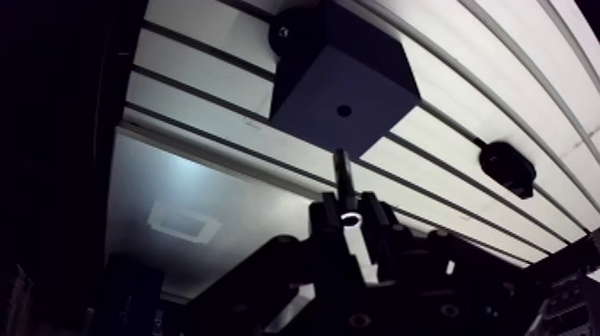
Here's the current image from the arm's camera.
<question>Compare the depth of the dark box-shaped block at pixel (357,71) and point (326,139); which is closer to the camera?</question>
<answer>the dark box-shaped block at pixel (357,71)</answer>
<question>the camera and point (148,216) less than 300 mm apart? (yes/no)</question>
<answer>no</answer>
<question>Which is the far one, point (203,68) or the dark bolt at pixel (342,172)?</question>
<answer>point (203,68)</answer>
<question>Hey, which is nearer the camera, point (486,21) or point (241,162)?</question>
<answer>point (486,21)</answer>
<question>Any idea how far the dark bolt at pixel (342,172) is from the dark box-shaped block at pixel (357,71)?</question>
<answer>about 61 mm</answer>
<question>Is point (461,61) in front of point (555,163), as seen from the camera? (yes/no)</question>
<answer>yes</answer>
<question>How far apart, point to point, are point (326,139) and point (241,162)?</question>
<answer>about 160 mm</answer>
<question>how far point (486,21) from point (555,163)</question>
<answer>about 243 mm</answer>
